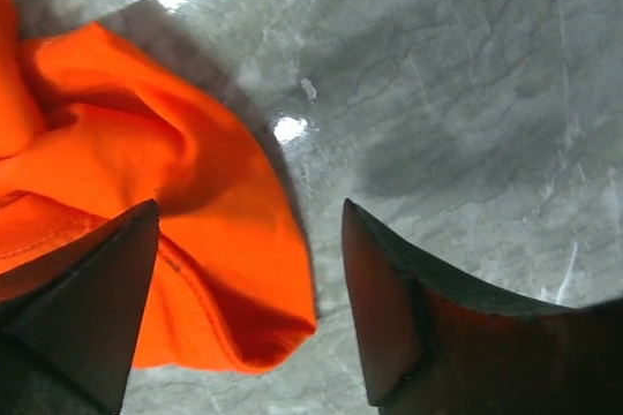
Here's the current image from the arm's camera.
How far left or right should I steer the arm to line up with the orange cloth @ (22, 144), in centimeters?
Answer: It comes to 7.5 cm left.
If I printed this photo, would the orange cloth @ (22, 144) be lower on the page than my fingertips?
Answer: No.
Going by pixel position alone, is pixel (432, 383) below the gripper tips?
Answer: Yes.
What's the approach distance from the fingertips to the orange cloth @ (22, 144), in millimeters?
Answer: 16 mm ahead.
